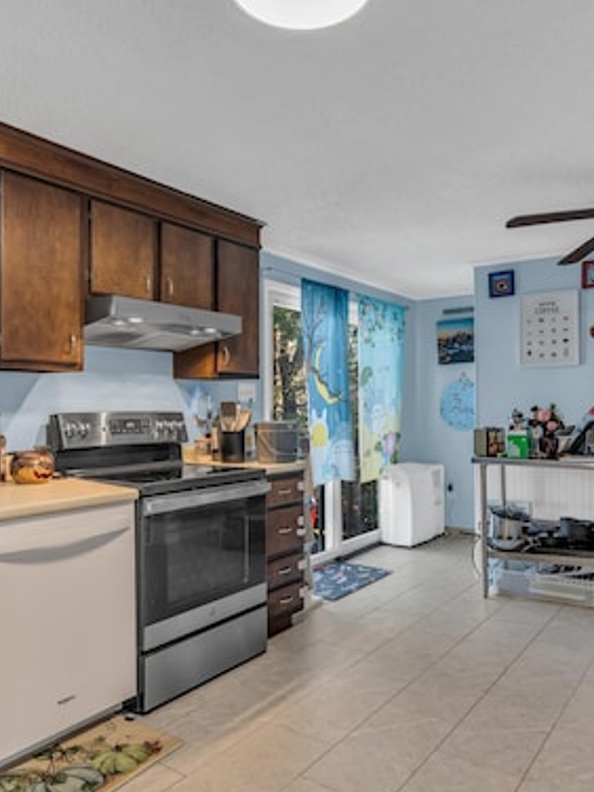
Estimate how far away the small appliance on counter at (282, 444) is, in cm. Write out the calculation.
Opposite edges: (254, 442), (304, 442)
Actual span ≈ 27.8 cm
Span in pixels = 304 - 254 = 50 px
Focal length ≈ 630 px
Distance from the camera = focal length · actual span / span in pixels = 630 · 27.8 / 50 = 350.3 cm
